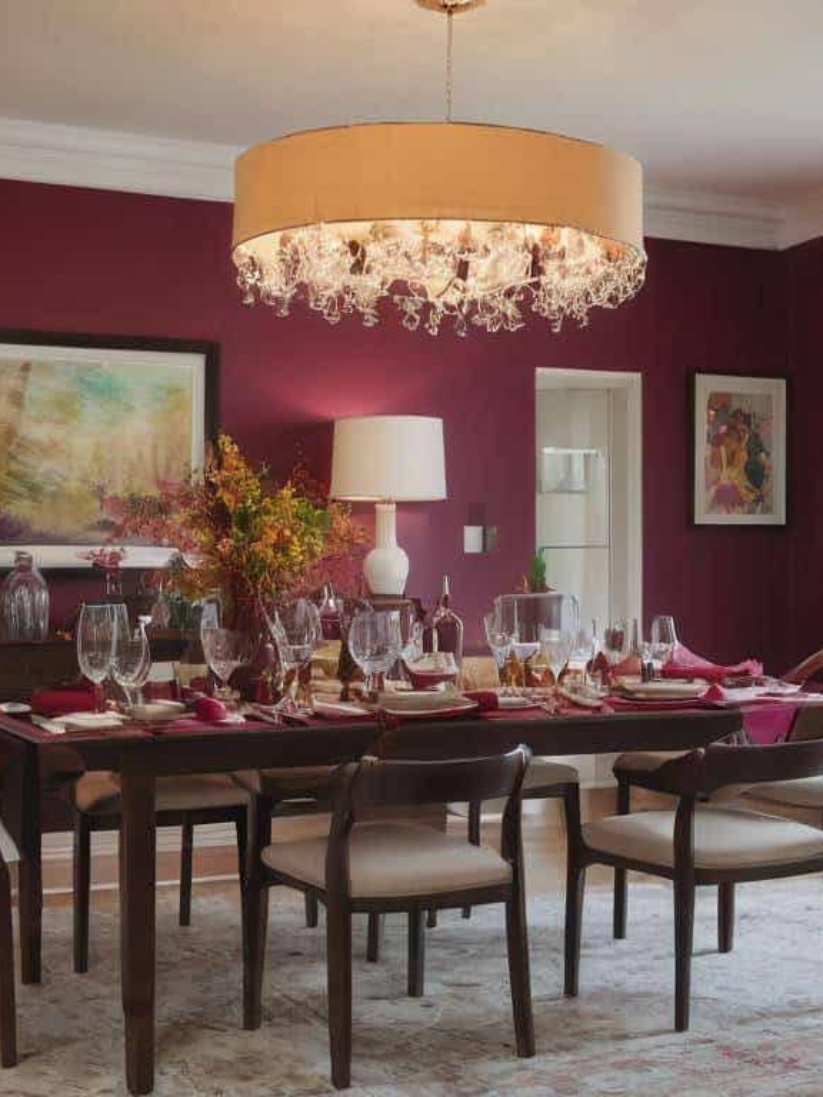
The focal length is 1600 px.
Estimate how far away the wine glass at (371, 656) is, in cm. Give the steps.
Endpoints: (379, 608), (370, 694)
Actual size ~ 21.4 cm
Size in pixels = sqrt((379 - 370)**2 + (694 - 608)**2) = 86 px
Depth = focal length * actual size / size in pixels = 1600 * 21.4 / 86 = 398.1 cm
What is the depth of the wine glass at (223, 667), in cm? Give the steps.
Endpoints: (213, 626), (228, 698)
Actual size ~ 17.8 cm
Size in pixels = sqrt((228 - 213)**2 + (698 - 626)**2) = 74 px
Depth = focal length * actual size / size in pixels = 1600 * 17.8 / 74 = 384.9 cm
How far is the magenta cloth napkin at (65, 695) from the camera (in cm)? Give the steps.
Endpoints: (29, 705), (97, 693)
Actual size ~ 16.6 cm
Size in pixels = sqrt((97 - 29)**2 + (705 - 693)**2) = 69 px
Depth = focal length * actual size / size in pixels = 1600 * 16.6 / 69 = 384.9 cm
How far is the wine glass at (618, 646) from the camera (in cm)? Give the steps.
Endpoints: (617, 619), (616, 683)
Actual size ~ 17.4 cm
Size in pixels = sqrt((617 - 616)**2 + (683 - 619)**2) = 64 px
Depth = focal length * actual size / size in pixels = 1600 * 17.4 / 64 = 435.0 cm
